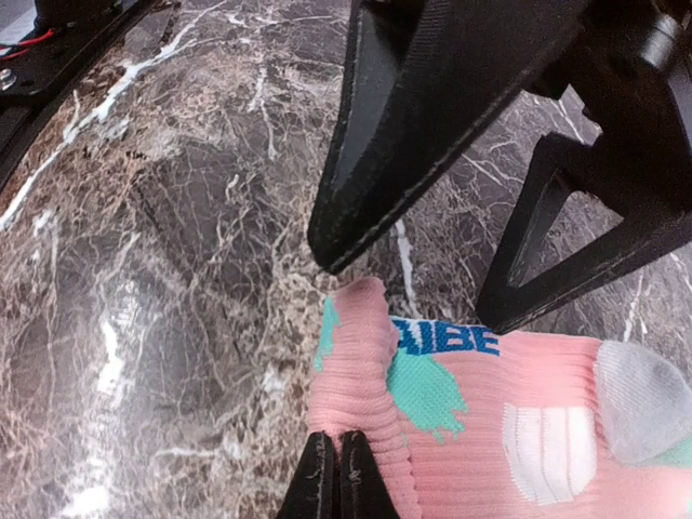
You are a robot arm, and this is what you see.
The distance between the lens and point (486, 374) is 12.1 cm.
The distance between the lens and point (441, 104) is 4.8 cm.
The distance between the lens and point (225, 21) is 23.1 cm.
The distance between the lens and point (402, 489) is 9.1 cm.
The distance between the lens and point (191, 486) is 9.1 cm.
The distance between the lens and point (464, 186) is 18.9 cm.
